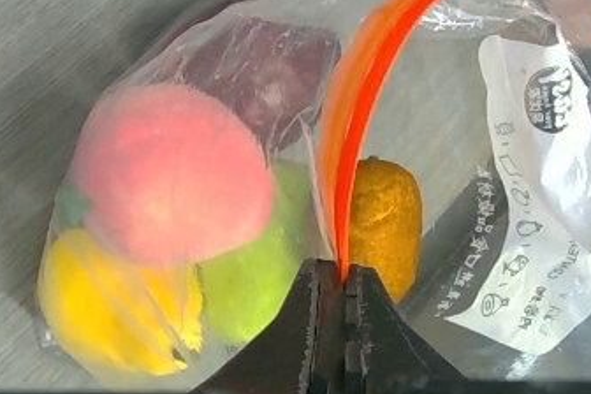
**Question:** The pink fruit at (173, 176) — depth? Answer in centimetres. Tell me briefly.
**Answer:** Depth: 24.8 centimetres.

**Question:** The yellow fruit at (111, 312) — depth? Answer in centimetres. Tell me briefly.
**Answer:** Depth: 28.0 centimetres.

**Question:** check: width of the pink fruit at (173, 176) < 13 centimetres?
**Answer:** yes

